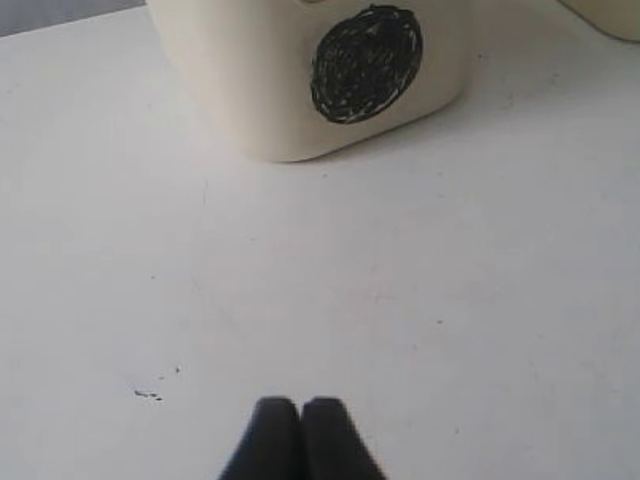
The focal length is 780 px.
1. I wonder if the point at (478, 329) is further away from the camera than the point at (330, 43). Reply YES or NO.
NO
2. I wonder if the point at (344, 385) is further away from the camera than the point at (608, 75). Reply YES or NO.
NO
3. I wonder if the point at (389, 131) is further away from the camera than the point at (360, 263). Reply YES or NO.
YES
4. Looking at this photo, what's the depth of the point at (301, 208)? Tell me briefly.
Around 41.9 cm.
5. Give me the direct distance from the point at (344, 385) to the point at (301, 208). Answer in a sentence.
They're about 12.9 cm apart.
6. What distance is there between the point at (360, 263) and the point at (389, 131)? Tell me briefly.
About 12.2 cm apart.
